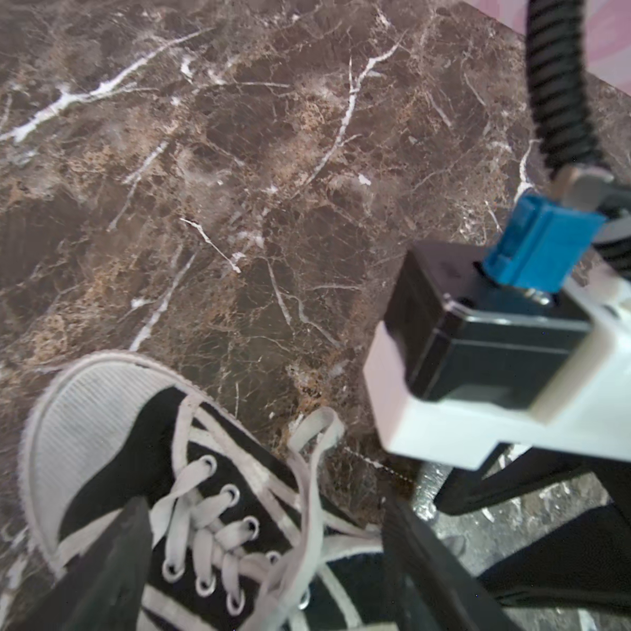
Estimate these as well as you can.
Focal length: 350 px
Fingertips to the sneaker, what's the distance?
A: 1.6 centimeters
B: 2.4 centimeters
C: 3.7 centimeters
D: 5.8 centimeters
D
